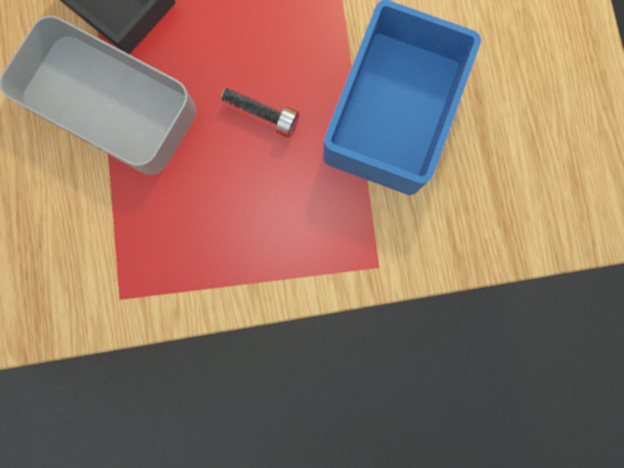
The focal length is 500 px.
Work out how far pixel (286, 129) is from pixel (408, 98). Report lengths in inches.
approx. 5.6 inches
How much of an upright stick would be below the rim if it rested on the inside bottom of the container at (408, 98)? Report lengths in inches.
approx. 2.2 inches
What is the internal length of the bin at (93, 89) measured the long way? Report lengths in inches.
approx. 7.1 inches
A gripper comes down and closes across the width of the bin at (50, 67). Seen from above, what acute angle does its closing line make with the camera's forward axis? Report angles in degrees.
approx. 29 deg
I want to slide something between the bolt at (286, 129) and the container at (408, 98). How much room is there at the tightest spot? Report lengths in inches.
approx. 1.5 inches
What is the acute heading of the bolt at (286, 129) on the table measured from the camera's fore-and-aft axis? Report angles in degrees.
approx. 65 deg
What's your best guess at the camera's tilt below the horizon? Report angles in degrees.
approx. 84 deg
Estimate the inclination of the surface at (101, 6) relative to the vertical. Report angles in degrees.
approx. 90 deg
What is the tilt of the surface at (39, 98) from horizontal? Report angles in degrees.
approx. 0 deg
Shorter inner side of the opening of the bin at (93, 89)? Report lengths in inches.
approx. 3.8 inches
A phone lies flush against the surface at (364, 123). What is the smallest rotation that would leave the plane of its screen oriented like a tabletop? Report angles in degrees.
approx. 0 deg
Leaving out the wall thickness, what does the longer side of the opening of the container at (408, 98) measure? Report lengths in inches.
approx. 6.1 inches
